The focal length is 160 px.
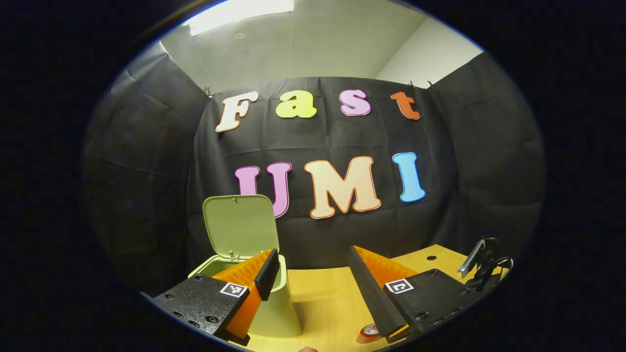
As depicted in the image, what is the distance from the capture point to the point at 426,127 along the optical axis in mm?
729

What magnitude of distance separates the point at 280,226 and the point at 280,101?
2.579 feet

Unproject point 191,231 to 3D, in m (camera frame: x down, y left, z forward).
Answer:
(0.347, 0.701, 0.663)

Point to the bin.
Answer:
[273, 312]

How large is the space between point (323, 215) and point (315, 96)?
2.481 feet

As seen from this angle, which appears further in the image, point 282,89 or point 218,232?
point 282,89

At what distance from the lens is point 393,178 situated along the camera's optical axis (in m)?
0.71

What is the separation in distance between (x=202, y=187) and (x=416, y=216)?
1.20 meters

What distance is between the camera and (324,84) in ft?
2.68

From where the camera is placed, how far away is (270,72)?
1.57 metres

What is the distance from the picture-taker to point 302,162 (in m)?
0.74

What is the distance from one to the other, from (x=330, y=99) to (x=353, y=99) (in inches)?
5.46

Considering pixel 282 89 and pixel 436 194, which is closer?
pixel 436 194

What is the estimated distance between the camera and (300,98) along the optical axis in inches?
31.67

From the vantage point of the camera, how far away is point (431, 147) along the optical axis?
0.71 metres

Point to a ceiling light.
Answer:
(239, 12)

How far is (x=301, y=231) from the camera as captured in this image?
0.71 meters

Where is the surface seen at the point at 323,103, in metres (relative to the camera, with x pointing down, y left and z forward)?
(-0.481, -0.064, 0.794)

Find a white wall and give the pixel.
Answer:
(430, 54)

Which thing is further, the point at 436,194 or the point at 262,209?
the point at 436,194
